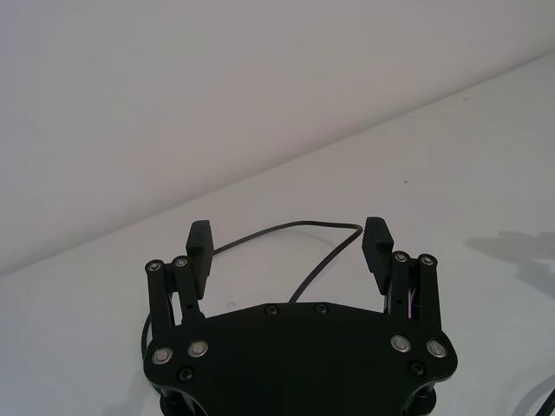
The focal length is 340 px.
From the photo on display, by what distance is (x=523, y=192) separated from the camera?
0.410 meters

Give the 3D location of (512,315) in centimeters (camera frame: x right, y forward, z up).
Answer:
(20.1, 29.1, -9.8)

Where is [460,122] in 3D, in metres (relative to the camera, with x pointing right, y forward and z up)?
(0.305, 0.572, 0.135)

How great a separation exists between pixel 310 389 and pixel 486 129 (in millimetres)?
575

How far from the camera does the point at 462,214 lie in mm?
401

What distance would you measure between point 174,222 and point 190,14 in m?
0.283

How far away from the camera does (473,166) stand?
470 millimetres

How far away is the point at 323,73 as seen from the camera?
561 millimetres

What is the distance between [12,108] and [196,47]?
234 millimetres

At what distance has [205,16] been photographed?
43.8 cm

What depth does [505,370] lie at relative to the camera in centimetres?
25.8

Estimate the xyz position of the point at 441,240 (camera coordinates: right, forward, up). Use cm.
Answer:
(18.0, 37.5, -4.2)

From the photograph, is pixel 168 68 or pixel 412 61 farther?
pixel 412 61

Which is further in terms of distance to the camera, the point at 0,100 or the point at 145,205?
the point at 145,205

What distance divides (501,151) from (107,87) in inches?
21.51

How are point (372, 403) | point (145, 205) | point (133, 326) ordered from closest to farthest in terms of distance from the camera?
point (372, 403)
point (133, 326)
point (145, 205)

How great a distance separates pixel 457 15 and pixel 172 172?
1.864 feet

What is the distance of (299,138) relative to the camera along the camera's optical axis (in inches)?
23.19

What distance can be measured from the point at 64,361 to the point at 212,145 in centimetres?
33.1

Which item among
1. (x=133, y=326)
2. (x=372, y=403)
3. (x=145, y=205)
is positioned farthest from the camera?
(x=145, y=205)

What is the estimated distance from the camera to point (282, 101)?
550 mm

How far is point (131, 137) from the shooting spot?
47.2cm

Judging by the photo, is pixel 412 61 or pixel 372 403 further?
pixel 412 61
